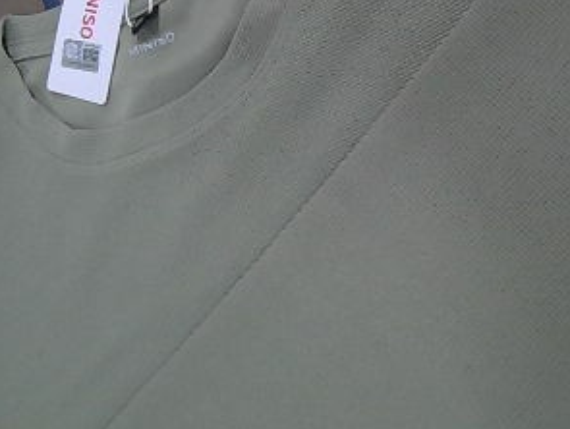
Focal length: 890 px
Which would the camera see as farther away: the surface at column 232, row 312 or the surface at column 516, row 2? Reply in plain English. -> Of the surface at column 232, row 312 and the surface at column 516, row 2, the more remote from the camera is the surface at column 232, row 312.
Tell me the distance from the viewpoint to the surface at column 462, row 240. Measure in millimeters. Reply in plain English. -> By my estimate, the surface at column 462, row 240 is 374 mm from the camera.
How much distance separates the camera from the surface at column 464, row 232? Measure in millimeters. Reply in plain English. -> Looking through the camera, the surface at column 464, row 232 is about 373 mm away.
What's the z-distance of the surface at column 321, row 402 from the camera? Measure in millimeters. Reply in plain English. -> The depth at the surface at column 321, row 402 is 408 mm.
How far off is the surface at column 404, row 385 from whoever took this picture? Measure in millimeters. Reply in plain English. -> The photo places the surface at column 404, row 385 at a depth of 388 mm.
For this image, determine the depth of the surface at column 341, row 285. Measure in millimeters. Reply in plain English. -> The distance from the camera to the surface at column 341, row 285 is 402 mm.
